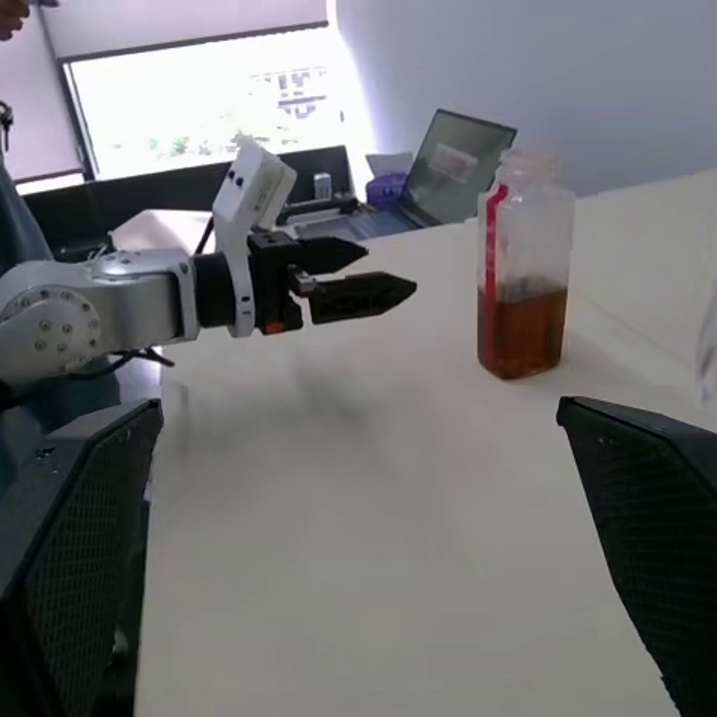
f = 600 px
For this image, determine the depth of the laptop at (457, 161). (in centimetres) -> Its depth is about 112.0 centimetres.
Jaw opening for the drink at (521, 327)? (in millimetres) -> Somewhere near 60 millimetres.
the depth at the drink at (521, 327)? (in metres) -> It's about 0.413 metres away.
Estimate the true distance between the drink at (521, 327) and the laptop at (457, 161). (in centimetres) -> Around 80.3 centimetres.
